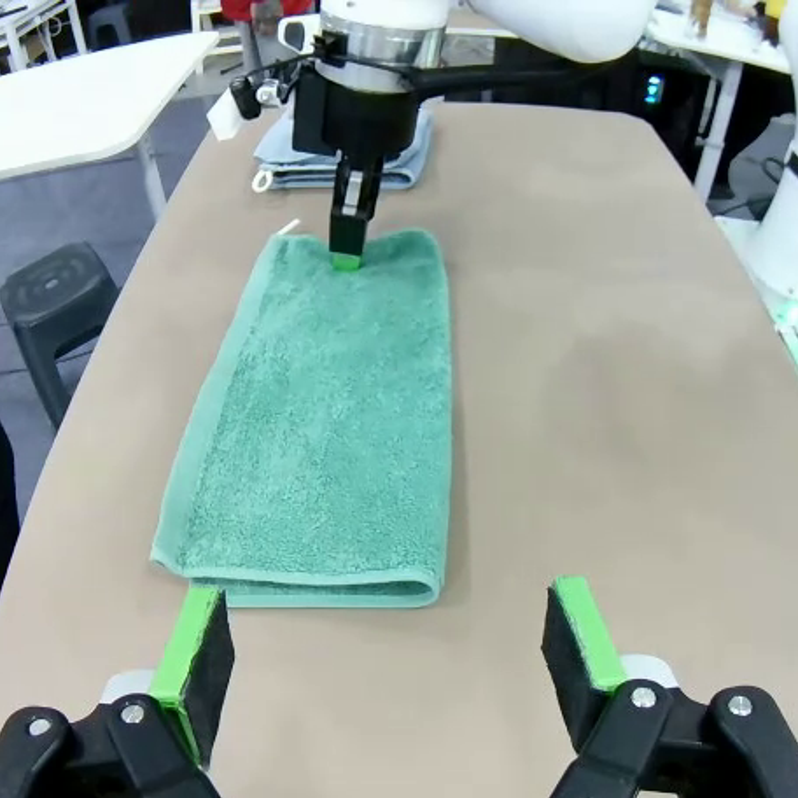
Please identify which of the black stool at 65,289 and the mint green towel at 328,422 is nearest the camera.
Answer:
the mint green towel
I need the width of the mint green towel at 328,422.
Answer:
18.2 cm
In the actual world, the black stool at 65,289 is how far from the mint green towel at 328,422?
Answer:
116.8 cm
